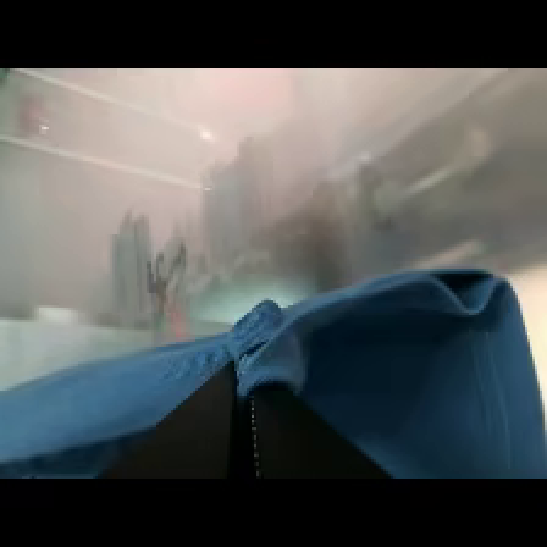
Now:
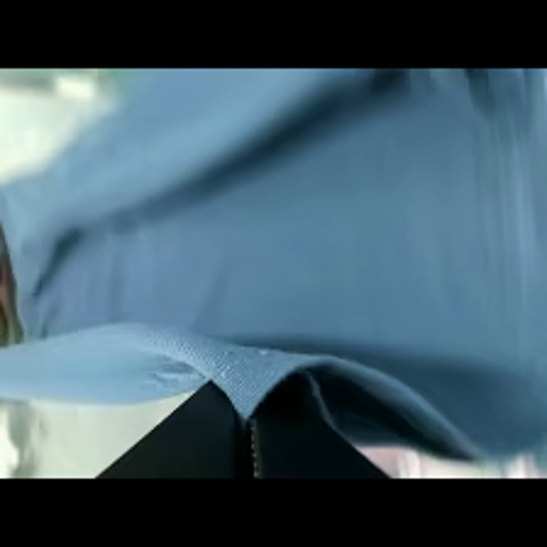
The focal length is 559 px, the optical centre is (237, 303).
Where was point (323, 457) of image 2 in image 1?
on the gripper
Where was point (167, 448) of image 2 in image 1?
on the gripper
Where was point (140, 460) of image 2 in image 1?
on the gripper
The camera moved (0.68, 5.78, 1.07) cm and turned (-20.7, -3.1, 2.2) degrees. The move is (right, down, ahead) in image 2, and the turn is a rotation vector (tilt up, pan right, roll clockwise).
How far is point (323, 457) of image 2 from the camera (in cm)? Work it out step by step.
Same point in image 1: it moves with the camera, so can't triangulate
Estimated depth ≈ 13.2 cm
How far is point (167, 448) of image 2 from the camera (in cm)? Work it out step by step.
Same point in image 1: it moves with the camera, so can't triangulate
Estimated depth ≈ 13.5 cm
